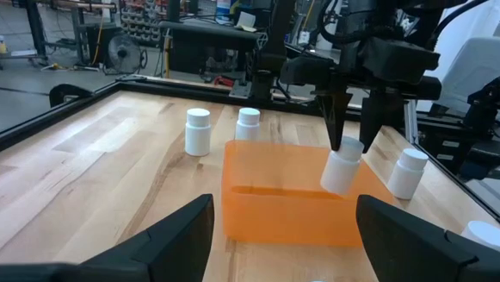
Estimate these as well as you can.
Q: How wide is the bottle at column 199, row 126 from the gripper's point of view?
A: approximately 38 millimetres
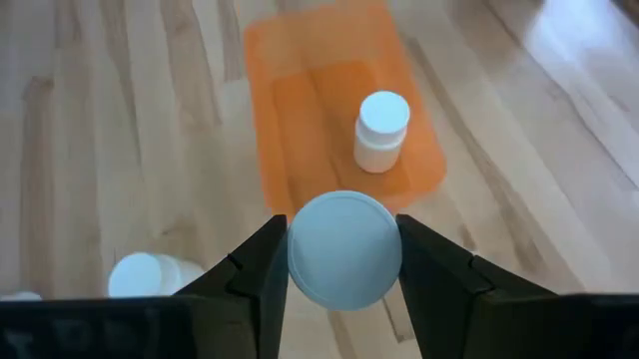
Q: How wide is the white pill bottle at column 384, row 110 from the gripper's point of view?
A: approximately 37 millimetres
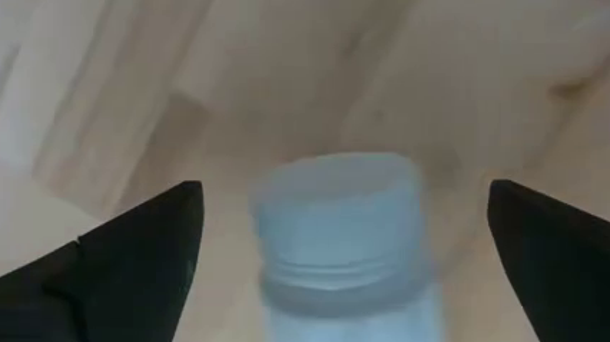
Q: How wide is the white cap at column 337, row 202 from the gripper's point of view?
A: approximately 37 millimetres
